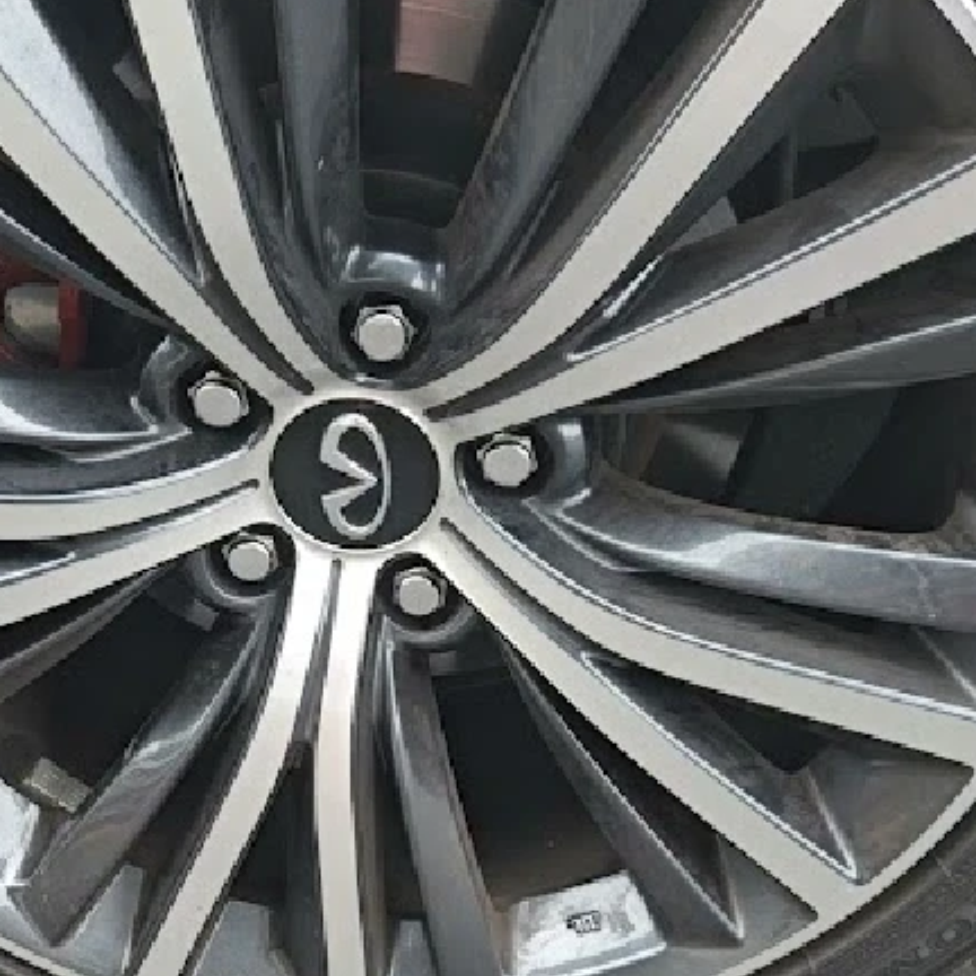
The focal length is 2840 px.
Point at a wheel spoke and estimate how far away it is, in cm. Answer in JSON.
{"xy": [179, 41], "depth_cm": 91.0}
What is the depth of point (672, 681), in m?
1.043
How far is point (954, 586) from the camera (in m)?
0.988
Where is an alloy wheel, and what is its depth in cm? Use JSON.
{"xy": [362, 367], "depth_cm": 97.8}
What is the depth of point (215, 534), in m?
1.014
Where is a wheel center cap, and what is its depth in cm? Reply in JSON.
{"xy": [355, 475], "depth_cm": 100.1}
